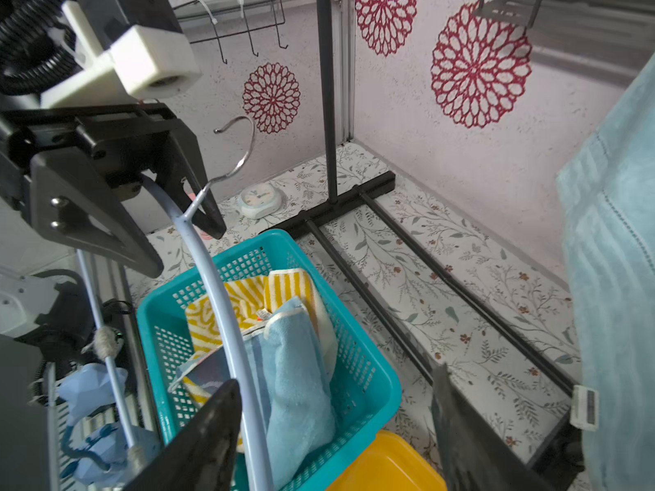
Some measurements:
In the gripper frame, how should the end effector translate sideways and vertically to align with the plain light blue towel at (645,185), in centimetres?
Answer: Right: 24.7 centimetres / up: 2.6 centimetres
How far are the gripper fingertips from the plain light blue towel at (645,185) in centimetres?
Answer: 29.3 centimetres
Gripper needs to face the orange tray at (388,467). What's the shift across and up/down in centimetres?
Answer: Right: 6.7 centimetres / down: 33.8 centimetres
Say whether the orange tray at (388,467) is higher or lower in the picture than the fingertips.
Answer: Lower
